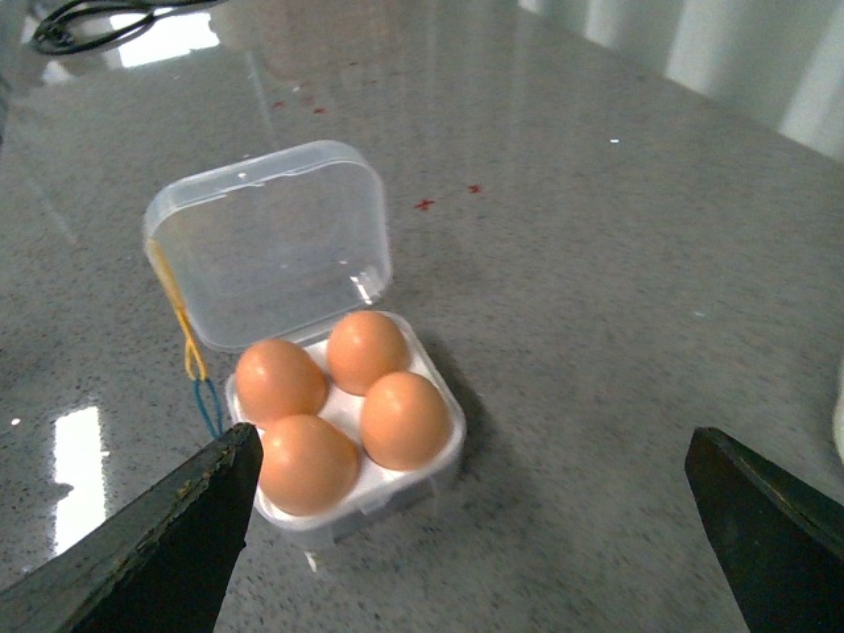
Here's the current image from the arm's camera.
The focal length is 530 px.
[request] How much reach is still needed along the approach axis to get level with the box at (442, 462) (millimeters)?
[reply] 95 mm
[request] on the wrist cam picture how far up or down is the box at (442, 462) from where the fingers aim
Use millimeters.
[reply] 100 mm down
